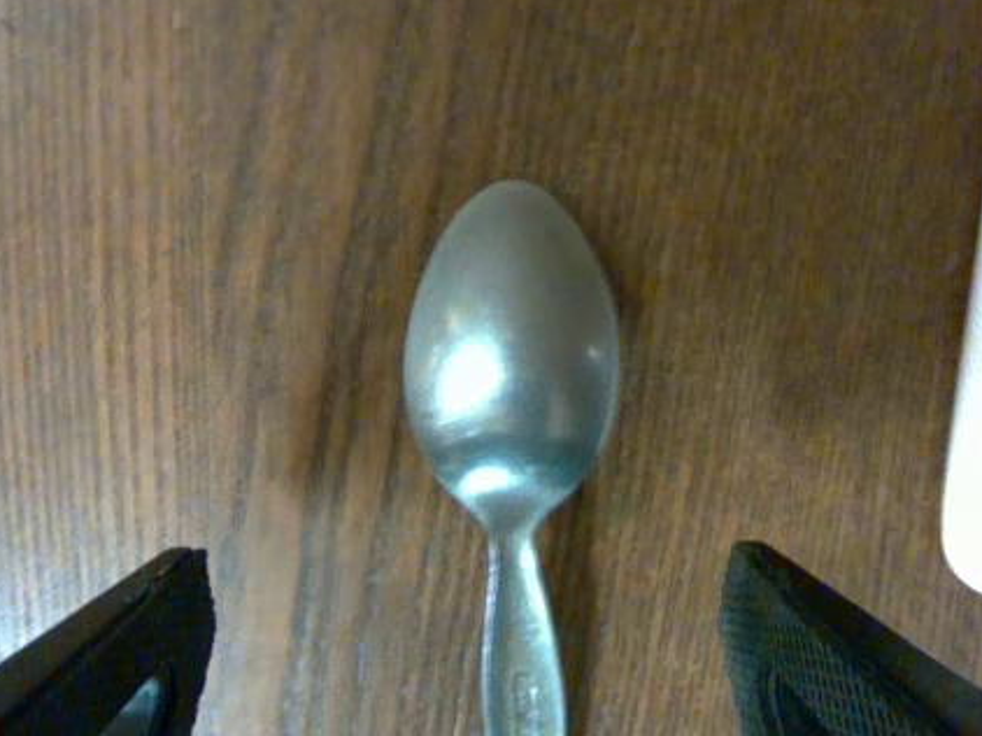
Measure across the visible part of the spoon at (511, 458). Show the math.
Real size ≈ 2.3 cm
Edges: (427, 458), (594, 458)
Size in pixels = 594 - 427 = 167 px
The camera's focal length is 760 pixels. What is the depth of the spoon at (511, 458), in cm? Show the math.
Distance = focal length × real size / size in pixels = 760 × 2.3 / 167 = 10.5 cm
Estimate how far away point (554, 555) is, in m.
0.115
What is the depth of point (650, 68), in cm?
10.6
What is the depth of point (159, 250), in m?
0.104
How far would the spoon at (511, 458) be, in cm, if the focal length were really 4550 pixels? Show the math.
Distance = focal length × real size / size in pixels = 4550 × 2.3 / 167 = 62.7 cm
